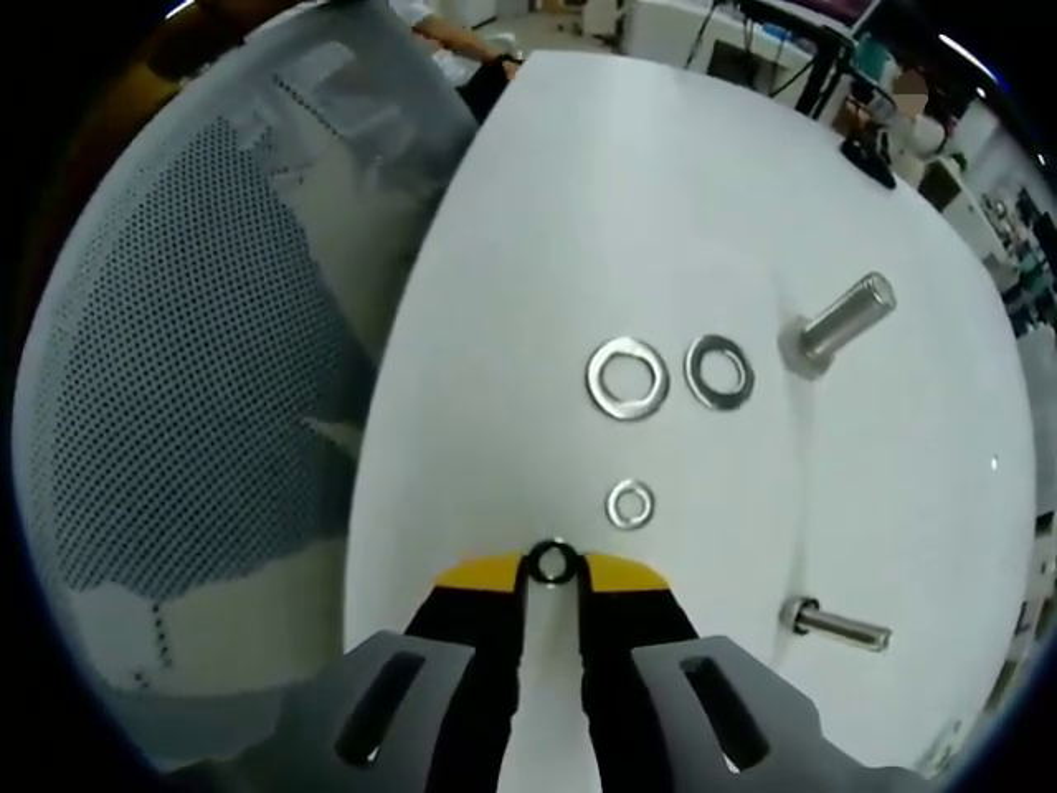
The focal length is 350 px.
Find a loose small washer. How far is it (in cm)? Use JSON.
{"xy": [630, 501], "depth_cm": 12.8}
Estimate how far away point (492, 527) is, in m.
0.127
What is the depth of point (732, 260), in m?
0.162
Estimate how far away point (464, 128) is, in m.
0.207
